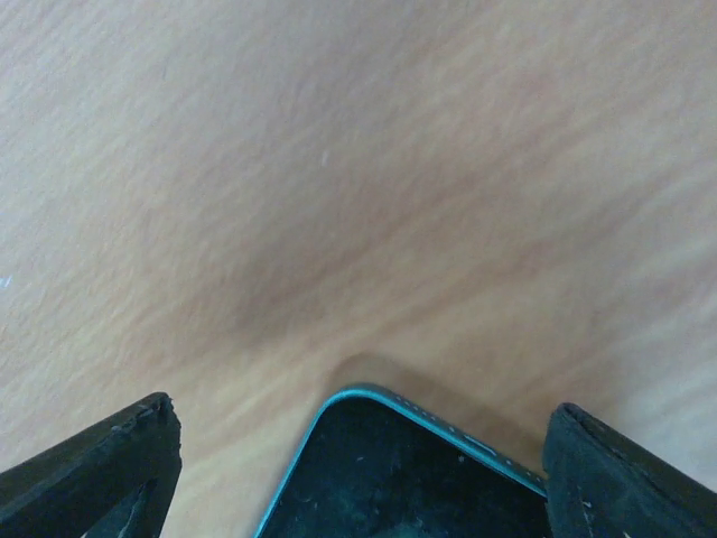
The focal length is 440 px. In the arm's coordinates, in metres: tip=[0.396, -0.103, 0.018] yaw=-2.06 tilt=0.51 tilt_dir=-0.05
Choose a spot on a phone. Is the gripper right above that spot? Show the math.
Phone: pixel (379, 470)
Spot straight below the gripper: (371, 407)
Gap right in the image ≈ 0.002 m
Gap up in the image ≈ -0.015 m
Image right, in the arm's axes = (cos(yaw), sin(yaw)) = (cos(-2.06), sin(-2.06)) = (-0.470, -0.883)
Image up, in the arm's axes = (-sin(yaw), cos(yaw)) = (0.883, -0.470)
Move = gap right × image right + gap up × image up = 0.002 × (-0.470, -0.883) + (-0.015) × (0.883, -0.470) = (-0.014, 0.005) m
Target = tip + move = (0.396, -0.103) + (-0.014, 0.005) = (0.382, -0.098) m
Length of the move = √((-0.014)² + 0.005²) = 0.015 m
Lined up (within 0.02 m)? 0.015 < 0.02, so yes
